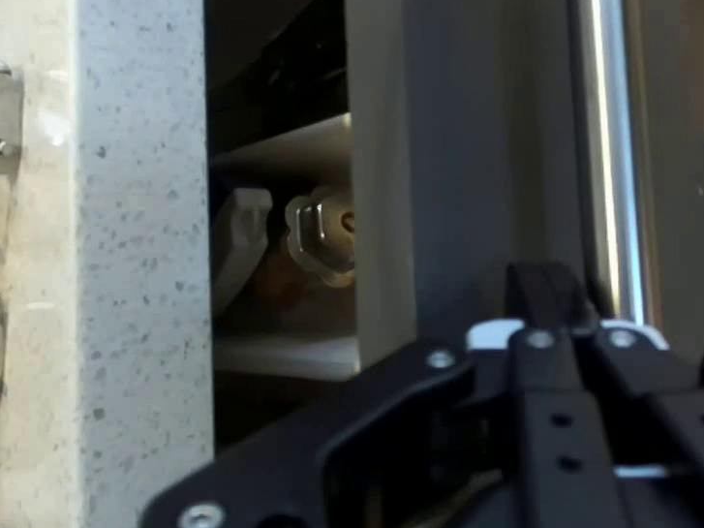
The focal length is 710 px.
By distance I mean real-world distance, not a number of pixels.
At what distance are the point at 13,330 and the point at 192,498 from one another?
0.495ft

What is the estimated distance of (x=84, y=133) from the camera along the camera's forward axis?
7.39 inches

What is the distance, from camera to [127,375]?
191mm

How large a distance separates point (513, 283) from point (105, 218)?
0.11 meters

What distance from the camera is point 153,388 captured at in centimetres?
19.5

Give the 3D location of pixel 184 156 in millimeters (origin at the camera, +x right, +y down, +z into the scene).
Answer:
(-47, -31, 204)

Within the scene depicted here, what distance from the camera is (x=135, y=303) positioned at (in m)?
0.19

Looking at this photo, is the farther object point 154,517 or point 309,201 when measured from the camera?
point 309,201

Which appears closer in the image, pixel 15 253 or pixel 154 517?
pixel 154 517

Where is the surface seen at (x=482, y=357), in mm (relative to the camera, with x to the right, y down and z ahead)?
(24, 17, 130)

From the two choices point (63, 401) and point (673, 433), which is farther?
point (63, 401)

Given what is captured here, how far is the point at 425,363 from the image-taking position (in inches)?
4.69

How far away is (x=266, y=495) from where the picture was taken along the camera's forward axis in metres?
0.09

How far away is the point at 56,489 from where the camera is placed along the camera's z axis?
19.2 centimetres

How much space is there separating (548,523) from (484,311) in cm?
8.6

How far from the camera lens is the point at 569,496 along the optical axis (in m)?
0.08
